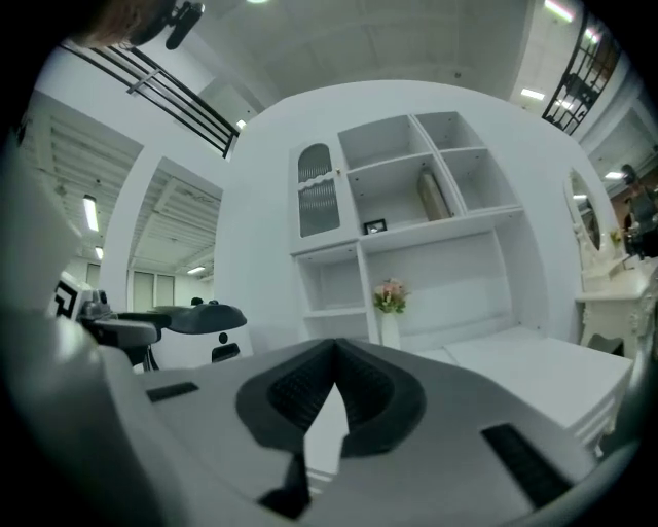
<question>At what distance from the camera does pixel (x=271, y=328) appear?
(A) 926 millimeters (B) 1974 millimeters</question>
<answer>(A)</answer>
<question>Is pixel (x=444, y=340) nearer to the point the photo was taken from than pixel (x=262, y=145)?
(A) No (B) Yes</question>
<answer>(B)</answer>
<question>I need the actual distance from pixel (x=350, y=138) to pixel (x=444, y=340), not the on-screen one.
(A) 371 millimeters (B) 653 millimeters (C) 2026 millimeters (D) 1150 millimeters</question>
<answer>(D)</answer>
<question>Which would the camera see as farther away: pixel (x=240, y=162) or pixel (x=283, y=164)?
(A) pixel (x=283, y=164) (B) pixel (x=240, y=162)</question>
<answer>(B)</answer>
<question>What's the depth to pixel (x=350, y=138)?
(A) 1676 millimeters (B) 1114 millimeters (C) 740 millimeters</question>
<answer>(C)</answer>
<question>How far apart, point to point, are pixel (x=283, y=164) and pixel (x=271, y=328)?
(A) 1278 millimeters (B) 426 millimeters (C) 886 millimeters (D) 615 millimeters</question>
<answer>(A)</answer>
